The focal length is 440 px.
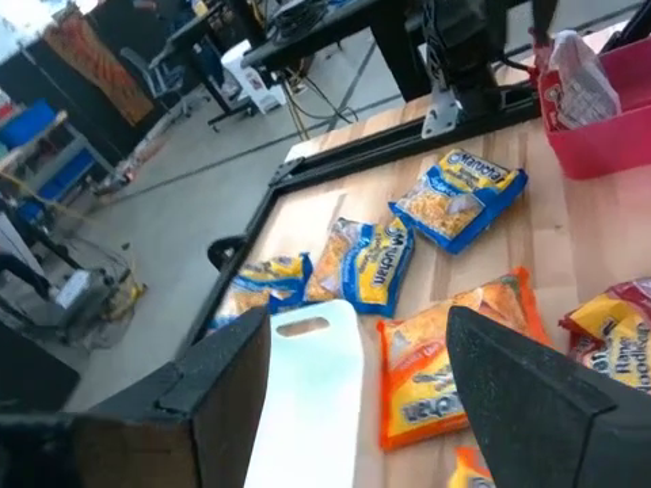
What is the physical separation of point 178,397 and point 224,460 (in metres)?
0.018

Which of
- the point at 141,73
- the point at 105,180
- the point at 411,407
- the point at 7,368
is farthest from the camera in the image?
the point at 141,73

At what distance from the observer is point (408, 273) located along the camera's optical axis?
0.482 m

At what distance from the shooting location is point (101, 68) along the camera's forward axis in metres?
5.278

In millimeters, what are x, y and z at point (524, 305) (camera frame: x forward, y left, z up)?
(343, -155, -48)

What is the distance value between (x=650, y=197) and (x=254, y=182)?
2.986 meters

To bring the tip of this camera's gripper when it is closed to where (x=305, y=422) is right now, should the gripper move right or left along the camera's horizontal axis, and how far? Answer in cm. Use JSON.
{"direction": "left", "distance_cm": 2.7}

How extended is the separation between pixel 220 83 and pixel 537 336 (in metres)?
4.814

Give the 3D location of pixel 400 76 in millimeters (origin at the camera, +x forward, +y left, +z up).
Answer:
(1010, -172, 384)

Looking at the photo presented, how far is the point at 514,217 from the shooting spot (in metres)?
0.460

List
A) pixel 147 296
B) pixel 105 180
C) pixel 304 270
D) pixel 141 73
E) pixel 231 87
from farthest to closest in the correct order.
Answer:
1. pixel 141 73
2. pixel 105 180
3. pixel 231 87
4. pixel 147 296
5. pixel 304 270

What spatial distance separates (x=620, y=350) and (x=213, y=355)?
0.303m

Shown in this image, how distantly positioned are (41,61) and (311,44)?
16.846ft

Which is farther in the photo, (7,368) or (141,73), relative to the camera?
(141,73)

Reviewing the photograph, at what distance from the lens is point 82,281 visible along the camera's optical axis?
10.504 feet

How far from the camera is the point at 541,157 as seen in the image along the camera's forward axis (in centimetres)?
50.3

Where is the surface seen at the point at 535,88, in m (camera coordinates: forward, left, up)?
(0.576, -0.274, 0.203)

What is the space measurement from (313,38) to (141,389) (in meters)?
1.052

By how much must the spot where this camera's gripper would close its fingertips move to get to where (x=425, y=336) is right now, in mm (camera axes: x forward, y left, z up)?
(258, -74, -58)

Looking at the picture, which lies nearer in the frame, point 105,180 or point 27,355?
point 27,355

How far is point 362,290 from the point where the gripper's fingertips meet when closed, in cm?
34.9

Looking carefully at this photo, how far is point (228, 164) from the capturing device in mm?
3783

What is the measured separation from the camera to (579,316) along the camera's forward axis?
12.57 inches

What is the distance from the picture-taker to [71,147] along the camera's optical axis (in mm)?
4781

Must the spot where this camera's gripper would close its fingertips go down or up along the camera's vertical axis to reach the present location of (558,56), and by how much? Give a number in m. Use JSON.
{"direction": "up", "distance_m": 0.196}

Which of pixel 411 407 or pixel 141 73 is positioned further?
pixel 141 73

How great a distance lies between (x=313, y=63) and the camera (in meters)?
4.605
